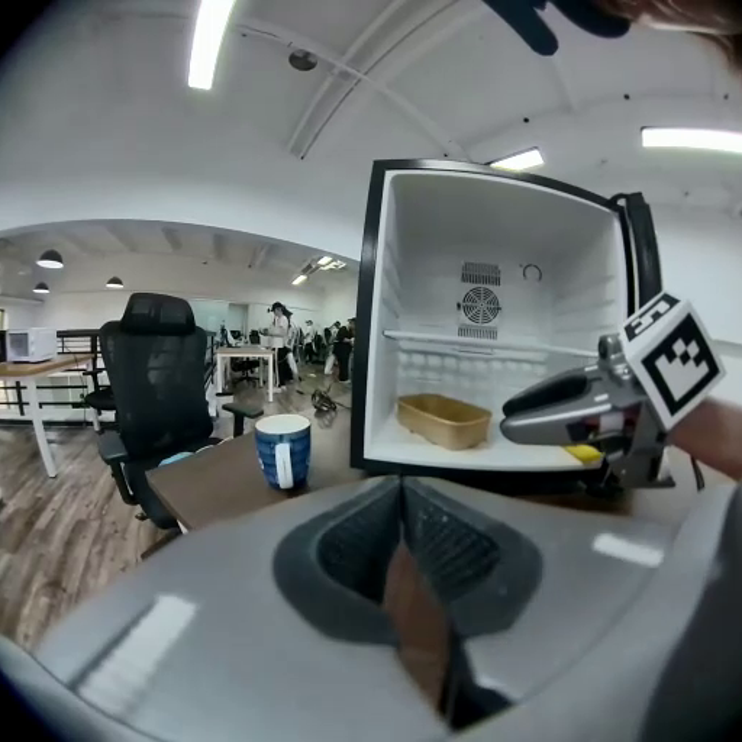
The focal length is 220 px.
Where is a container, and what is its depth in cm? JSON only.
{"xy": [451, 423], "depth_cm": 30.5}
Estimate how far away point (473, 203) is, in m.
0.295
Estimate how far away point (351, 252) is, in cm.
292.1
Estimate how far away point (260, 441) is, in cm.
25.2
